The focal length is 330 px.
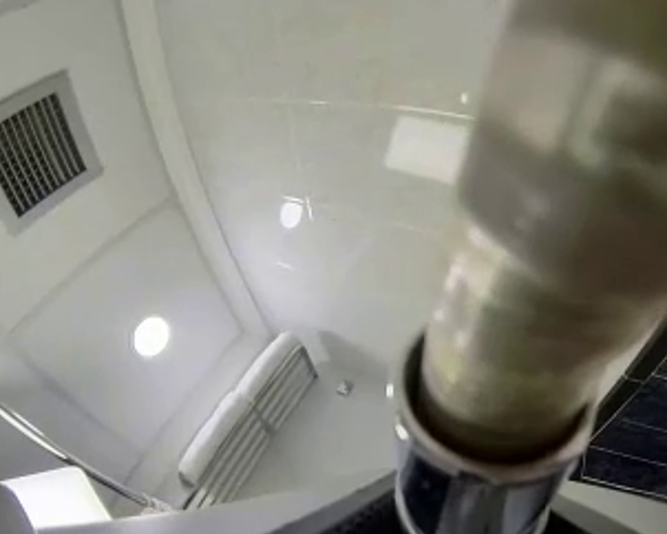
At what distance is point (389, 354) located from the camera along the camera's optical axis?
1018 mm

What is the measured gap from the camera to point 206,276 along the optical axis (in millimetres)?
1192

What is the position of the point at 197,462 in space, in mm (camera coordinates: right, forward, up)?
(-389, 837, -491)

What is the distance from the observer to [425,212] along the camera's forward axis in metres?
0.62

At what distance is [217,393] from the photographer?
1.25 metres

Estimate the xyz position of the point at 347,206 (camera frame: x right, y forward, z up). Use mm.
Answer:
(28, 736, 130)

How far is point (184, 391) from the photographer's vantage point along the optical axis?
1.19 meters

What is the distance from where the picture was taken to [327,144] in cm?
66.8

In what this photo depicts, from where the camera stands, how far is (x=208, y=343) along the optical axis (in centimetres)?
125.4

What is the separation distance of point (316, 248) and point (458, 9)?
622 mm

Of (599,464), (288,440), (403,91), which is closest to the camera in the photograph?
(403,91)

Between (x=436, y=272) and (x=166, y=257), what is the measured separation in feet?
2.65

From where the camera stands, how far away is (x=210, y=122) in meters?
0.84

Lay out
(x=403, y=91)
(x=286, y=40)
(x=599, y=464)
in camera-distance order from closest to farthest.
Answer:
(x=403, y=91), (x=286, y=40), (x=599, y=464)

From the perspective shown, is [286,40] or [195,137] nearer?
[286,40]

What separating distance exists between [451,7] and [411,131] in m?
0.20

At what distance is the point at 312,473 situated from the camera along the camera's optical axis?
0.97 m

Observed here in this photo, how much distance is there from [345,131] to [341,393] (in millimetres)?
877

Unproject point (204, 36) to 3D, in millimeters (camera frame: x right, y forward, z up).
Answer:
(-310, 695, 489)

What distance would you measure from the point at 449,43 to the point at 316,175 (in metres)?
0.39

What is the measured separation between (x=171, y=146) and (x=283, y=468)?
99.1cm

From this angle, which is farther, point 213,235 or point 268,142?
point 213,235

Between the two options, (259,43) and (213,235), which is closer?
(259,43)
